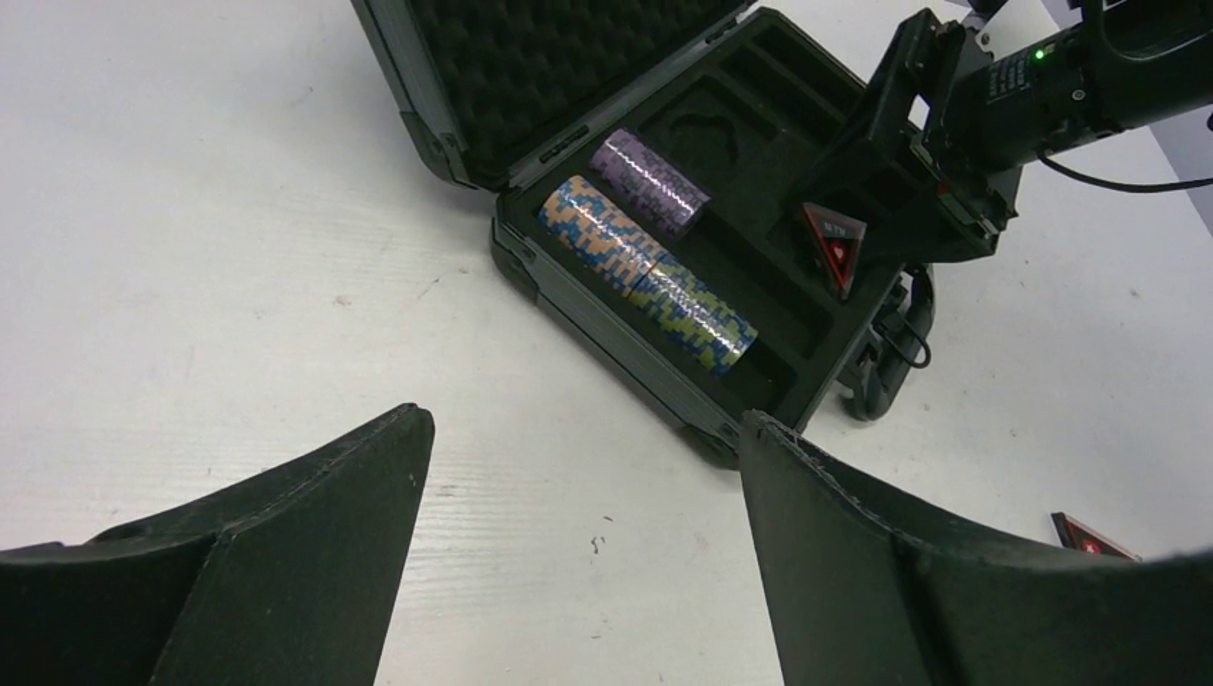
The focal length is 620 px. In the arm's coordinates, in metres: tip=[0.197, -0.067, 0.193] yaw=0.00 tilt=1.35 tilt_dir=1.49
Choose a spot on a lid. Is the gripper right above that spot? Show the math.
Lid: at (532, 57)
Where the gripper would land: (474, 541)
Error right in the picture: about -0.004 m
Error up in the picture: about 0.250 m
Picture right, in the arm's axes = (cos(yaw), sin(yaw)) = (cos(0.00), sin(0.00)) = (1.000, 0.000)
Picture up, in the arm's axes = (-sin(yaw), cos(yaw)) = (0.000, 1.000)
Move = error right * picture right + error up * picture up = -0.004 * (1.000, 0.000) + 0.250 * (0.000, 1.000) = (-0.004, 0.250) m
Goal = tip + move = (0.197, -0.067) + (-0.004, 0.250) = (0.193, 0.183) m
Distance to move = sqrt((-0.004)^2 + 0.250^2) = 0.250 m
Lined up (within 0.02 m)? 0.250 >= 0.02, so no
